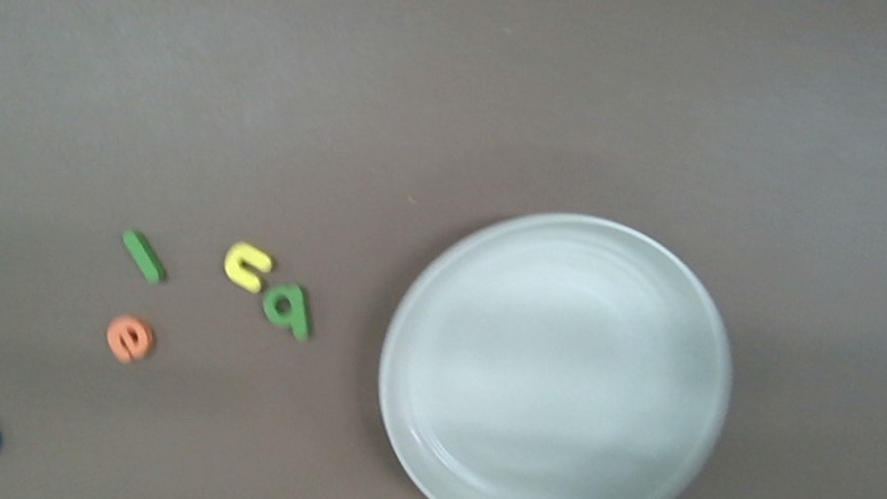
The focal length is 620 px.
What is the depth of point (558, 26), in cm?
33.2
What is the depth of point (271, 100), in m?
0.35
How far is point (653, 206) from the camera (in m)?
0.35
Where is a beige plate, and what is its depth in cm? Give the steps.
Position in the image: (555, 379)
Opposite edges: (379, 379), (730, 379)
Span in the image = 730 - 379 = 351 px
True span ≈ 20.2 cm
Distance = focal length · true span / span in the image = 620 · 20.2 / 351 = 35.7 cm
